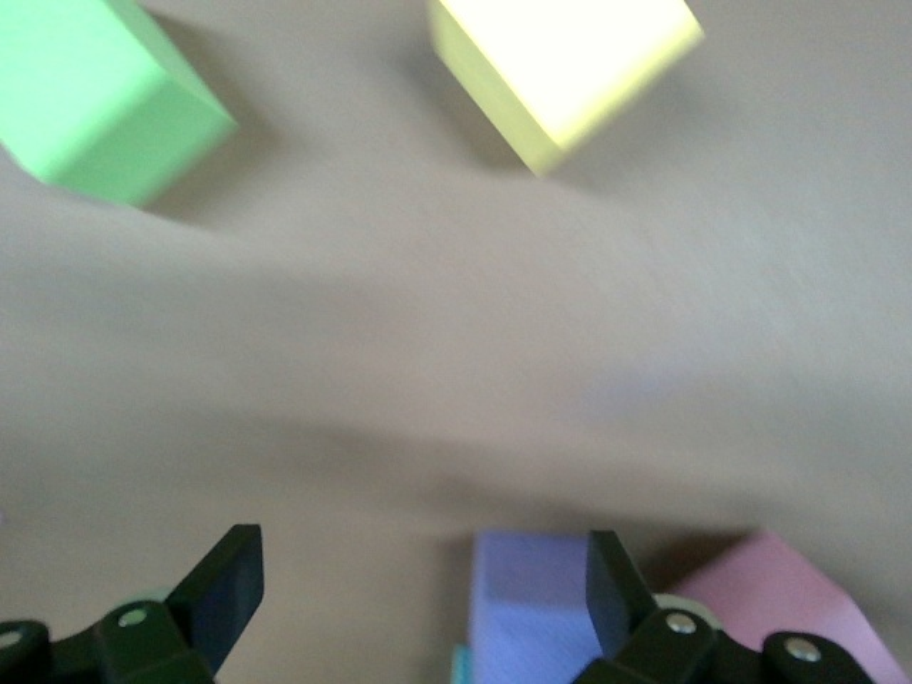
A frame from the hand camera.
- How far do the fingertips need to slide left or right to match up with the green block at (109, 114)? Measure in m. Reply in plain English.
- About 0.109 metres to the left, I think.
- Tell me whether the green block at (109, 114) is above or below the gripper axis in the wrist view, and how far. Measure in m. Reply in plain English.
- Go 0.139 metres up.
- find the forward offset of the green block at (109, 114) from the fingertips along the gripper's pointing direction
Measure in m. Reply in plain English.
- 0.034 metres ahead.
